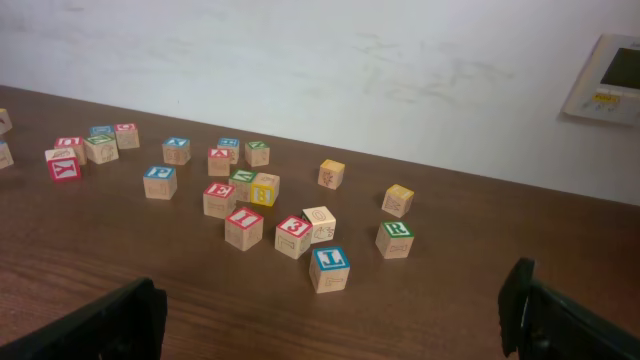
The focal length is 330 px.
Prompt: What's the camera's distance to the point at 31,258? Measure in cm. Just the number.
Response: 30.3

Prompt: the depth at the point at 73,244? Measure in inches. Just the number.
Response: 12.8

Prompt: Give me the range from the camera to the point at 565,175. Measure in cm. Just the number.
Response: 59.5

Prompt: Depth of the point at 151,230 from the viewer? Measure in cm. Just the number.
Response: 35.9

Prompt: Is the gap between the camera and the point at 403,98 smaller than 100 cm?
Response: Yes.

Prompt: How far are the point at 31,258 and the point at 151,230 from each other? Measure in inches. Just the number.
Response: 4.1

